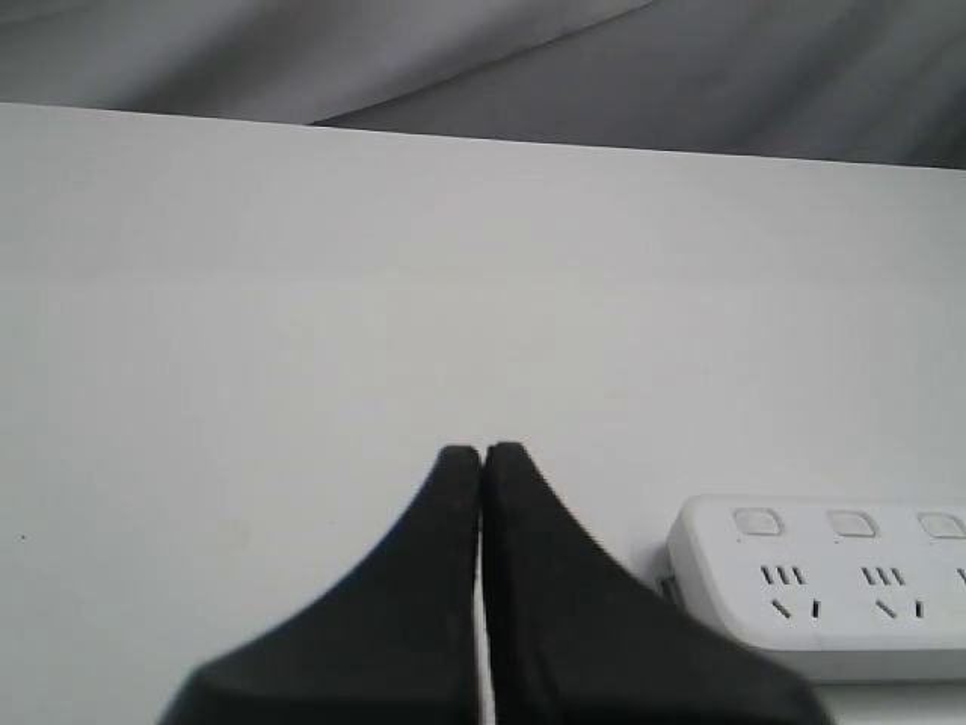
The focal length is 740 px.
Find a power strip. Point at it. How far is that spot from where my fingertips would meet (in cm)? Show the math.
Where the fingertips would meet: at (490, 527), depth ≈ 12.0 cm
Power strip: at (821, 580), depth ≈ 28.0 cm
Ahead = object depth - fingertip depth = 28.0 - 12.0 = 16.0 cm
Right of the fingertips ≈ 12.6 cm
Down from the fingertips ≈ 6.2 cm
Distance = √(ahead² + right² + down²) = √(16.0² + 12.6² + 6.2²) = 21.3 cm
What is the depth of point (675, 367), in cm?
42.2
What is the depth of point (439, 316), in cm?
44.1
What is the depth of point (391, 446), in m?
0.355
